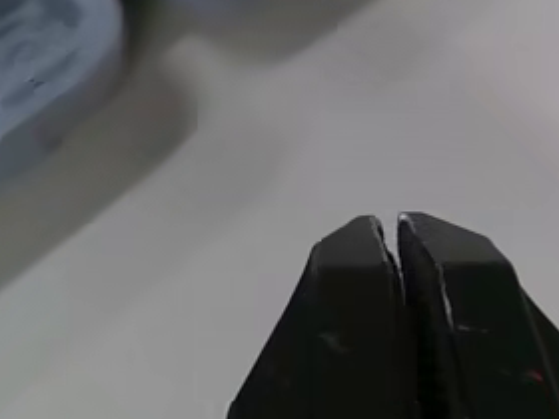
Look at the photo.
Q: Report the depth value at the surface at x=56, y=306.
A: 6.1 in
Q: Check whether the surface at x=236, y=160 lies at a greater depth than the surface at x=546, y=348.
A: Yep
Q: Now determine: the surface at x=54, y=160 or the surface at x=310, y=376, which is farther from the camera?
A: The surface at x=54, y=160
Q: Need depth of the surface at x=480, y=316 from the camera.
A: 2.7 in
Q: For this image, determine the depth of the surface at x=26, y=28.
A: 6.7 in
